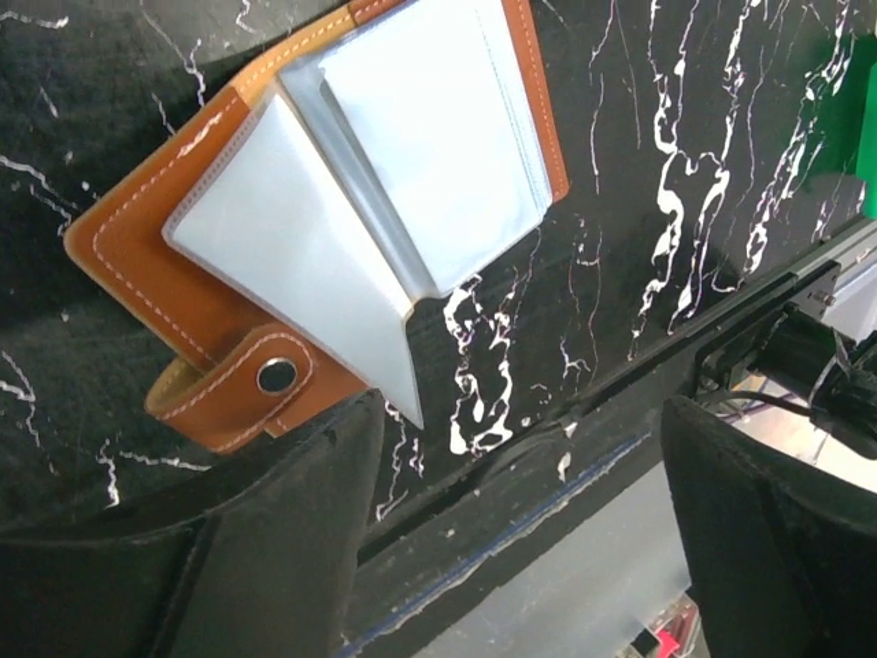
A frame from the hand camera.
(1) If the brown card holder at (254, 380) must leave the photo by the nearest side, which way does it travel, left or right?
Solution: left
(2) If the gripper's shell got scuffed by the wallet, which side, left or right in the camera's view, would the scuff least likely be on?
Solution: right
